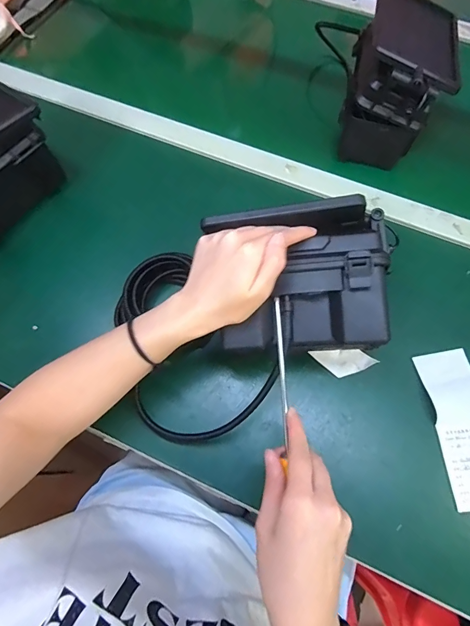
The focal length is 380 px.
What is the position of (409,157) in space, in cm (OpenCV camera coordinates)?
(33.8, -30.1, 69.5)

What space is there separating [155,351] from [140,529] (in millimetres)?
237

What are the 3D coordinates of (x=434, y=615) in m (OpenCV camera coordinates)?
(0.297, 0.445, 0.571)

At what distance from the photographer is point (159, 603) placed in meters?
0.358

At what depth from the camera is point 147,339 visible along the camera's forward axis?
1.179ft

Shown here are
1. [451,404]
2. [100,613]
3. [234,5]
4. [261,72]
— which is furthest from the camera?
[261,72]

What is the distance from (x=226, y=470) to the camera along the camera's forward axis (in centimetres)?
42.0

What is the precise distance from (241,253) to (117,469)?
43.4cm

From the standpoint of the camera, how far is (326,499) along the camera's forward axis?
292mm

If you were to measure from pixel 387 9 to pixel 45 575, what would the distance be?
0.697 meters

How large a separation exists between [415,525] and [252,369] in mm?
233

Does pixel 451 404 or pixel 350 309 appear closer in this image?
pixel 350 309

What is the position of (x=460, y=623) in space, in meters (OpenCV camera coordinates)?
(0.325, 0.443, 0.553)

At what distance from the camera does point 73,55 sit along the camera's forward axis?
2.726ft

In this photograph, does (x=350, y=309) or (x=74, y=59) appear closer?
(x=350, y=309)

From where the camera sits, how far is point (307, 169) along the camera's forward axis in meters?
0.545

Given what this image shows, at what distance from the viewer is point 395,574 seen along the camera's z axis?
38.0 centimetres

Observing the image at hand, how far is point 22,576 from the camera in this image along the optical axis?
29.8cm

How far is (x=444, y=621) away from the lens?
22.17 inches

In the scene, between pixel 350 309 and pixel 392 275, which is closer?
pixel 350 309

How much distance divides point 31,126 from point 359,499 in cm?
57.0

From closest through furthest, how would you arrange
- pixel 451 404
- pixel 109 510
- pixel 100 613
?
pixel 100 613 < pixel 451 404 < pixel 109 510

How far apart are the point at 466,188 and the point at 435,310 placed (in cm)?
33.7
